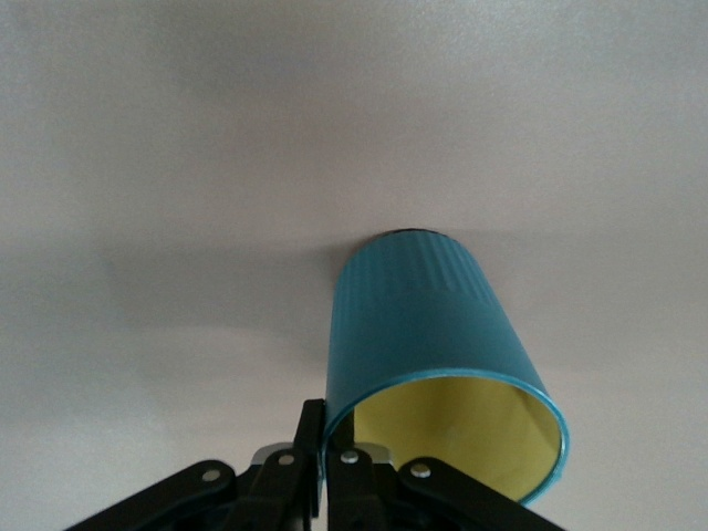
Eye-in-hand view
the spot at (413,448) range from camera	7.3 in
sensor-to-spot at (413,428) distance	7.5 in
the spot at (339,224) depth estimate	7.7 in
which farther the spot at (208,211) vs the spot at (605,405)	the spot at (605,405)
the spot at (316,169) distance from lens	7.1 in
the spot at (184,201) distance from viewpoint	7.4 in
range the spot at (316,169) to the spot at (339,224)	1.1 in
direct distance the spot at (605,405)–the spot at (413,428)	5.7 in
